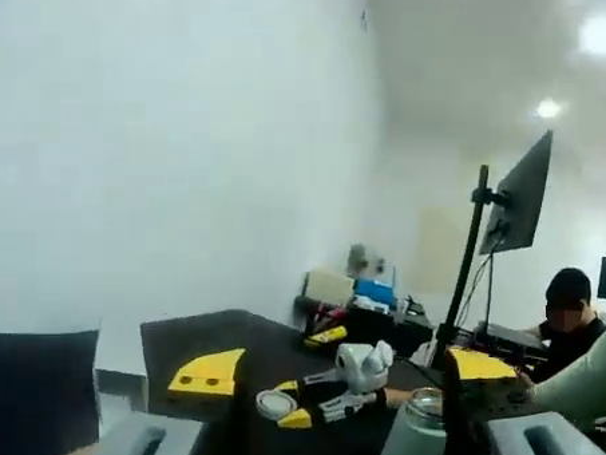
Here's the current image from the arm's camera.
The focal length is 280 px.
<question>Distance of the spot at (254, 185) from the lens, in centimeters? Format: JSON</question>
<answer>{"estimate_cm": 85.6}</answer>
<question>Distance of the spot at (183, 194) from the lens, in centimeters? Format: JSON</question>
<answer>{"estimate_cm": 59.7}</answer>
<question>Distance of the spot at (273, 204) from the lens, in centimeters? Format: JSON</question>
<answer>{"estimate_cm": 98.4}</answer>
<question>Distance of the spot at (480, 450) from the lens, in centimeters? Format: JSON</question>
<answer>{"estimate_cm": 4.2}</answer>
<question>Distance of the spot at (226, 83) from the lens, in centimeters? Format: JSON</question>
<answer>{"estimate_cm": 61.1}</answer>
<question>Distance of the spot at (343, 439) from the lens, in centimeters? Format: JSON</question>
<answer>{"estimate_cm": 32.0}</answer>
